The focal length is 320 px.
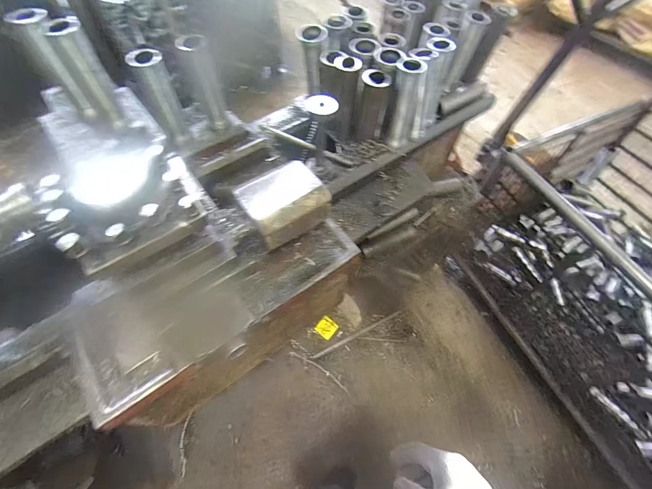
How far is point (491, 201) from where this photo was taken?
123.7 cm

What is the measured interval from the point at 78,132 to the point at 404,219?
84.0 centimetres

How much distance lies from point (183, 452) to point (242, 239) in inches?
41.37

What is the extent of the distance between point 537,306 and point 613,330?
28.5 cm

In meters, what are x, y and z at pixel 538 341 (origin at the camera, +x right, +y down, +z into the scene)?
(0.806, 0.369, 1.221)

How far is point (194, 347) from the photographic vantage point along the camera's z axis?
49.2 centimetres

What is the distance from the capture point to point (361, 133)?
0.758 metres

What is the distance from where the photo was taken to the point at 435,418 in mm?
1245

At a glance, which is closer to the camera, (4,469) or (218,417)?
(4,469)

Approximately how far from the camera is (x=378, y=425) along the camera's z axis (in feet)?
4.068

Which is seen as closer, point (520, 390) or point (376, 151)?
point (376, 151)

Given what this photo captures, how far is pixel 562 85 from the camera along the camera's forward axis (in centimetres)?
208.3

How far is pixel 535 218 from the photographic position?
3.711ft

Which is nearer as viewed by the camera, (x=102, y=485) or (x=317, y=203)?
(x=317, y=203)

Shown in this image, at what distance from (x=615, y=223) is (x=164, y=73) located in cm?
181.5

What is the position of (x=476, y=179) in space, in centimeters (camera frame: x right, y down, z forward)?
(73.5, -31.9, 156.7)

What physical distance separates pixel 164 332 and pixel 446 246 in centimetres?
130.9

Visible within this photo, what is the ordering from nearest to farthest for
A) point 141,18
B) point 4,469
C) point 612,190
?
point 4,469 → point 612,190 → point 141,18

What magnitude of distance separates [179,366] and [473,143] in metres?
1.947

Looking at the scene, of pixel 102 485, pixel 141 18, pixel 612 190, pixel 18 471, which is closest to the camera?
pixel 18 471

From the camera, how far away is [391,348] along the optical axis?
1365 mm

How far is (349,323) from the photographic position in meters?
1.409

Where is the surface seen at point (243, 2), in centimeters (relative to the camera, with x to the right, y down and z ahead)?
(-49.2, -144.1, 191.8)
